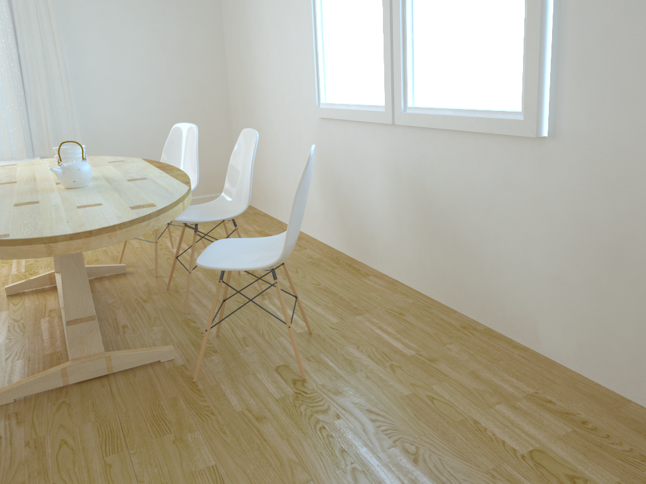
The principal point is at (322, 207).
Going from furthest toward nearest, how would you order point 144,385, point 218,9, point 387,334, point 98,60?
point 218,9 → point 98,60 → point 387,334 → point 144,385

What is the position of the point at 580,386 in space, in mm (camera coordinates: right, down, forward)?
(952, 666, 2067)

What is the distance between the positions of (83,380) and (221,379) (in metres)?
0.56

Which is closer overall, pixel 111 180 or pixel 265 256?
pixel 265 256

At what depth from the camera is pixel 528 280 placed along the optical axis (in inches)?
91.1

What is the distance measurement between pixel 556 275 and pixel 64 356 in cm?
213

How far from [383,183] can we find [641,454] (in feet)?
6.02

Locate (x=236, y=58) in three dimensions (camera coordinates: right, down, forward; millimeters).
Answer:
(-782, -1335, 5034)

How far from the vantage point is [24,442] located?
1.91 m

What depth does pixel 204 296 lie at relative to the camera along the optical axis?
10.2 ft

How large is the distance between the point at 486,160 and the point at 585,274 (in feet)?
2.09

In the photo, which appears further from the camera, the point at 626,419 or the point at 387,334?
the point at 387,334

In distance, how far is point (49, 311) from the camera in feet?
9.90

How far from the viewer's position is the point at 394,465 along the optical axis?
5.59 ft

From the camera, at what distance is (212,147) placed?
538 cm

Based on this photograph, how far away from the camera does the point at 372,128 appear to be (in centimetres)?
320

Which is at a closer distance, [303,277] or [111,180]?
[111,180]

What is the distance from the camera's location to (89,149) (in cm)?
488

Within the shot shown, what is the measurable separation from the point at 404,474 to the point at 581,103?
1.37 metres

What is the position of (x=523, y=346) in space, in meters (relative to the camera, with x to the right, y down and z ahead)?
(0.86, 0.60, 2.38)

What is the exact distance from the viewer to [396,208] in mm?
3102

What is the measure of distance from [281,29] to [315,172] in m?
1.10

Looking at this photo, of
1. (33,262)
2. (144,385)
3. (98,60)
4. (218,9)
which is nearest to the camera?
(144,385)
